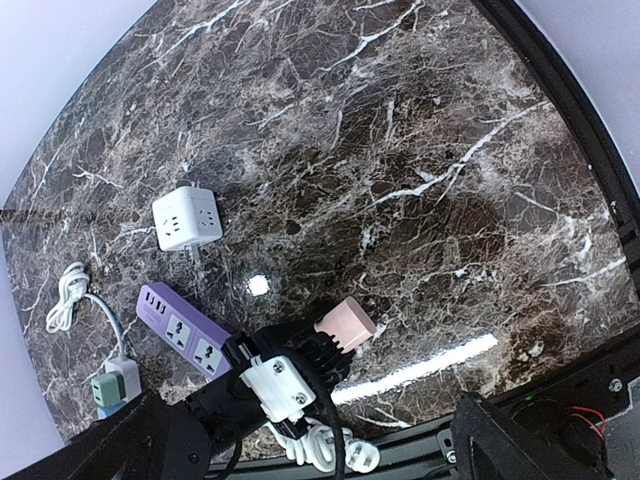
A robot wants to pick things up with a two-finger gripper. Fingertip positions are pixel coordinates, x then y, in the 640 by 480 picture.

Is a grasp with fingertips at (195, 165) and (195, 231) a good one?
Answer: No

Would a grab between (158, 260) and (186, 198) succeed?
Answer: No

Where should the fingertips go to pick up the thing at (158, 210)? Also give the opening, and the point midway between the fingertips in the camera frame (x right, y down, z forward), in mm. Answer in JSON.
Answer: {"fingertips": [[176, 252], [205, 184]], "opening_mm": 87, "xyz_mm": [-136, -24, 370]}

